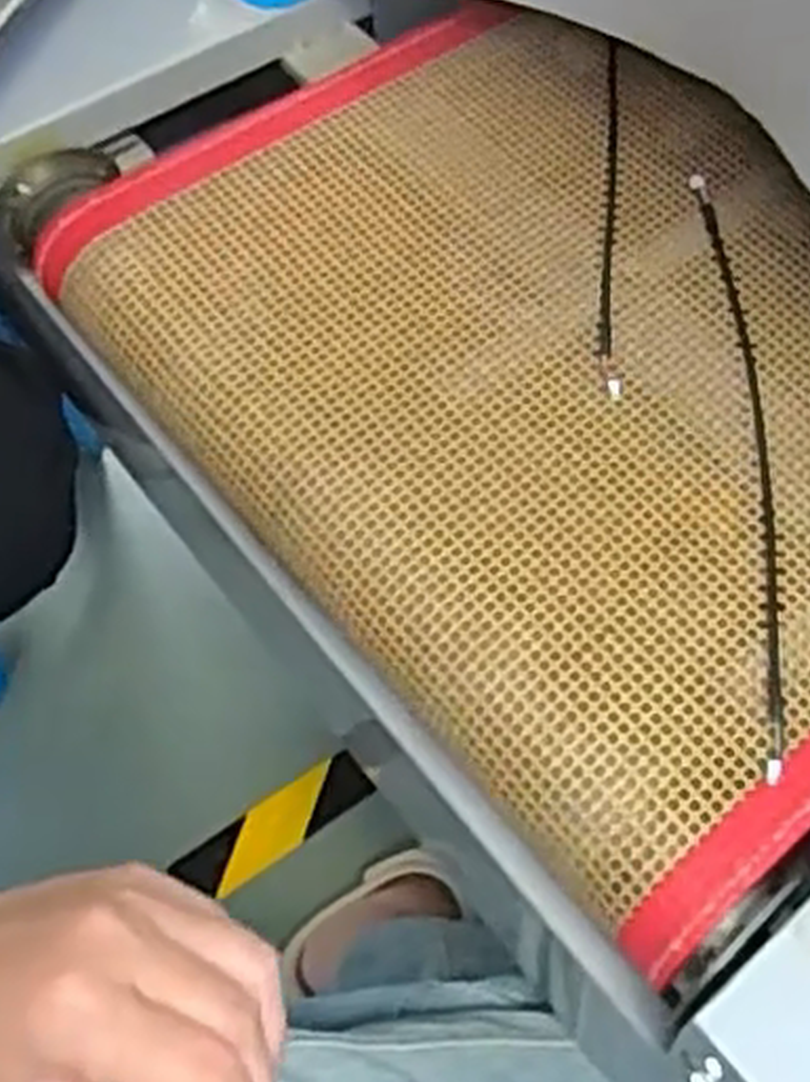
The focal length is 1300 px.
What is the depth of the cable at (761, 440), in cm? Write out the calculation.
Opposite edges: (704, 173), (780, 775)
Actual size ≈ 24.1 cm
Size in the image = √((780 - 704)² + (775 - 173)²) = 607 px
Distance = focal length · actual size / size in the image = 1300 · 24.1 / 607 = 51.6 cm
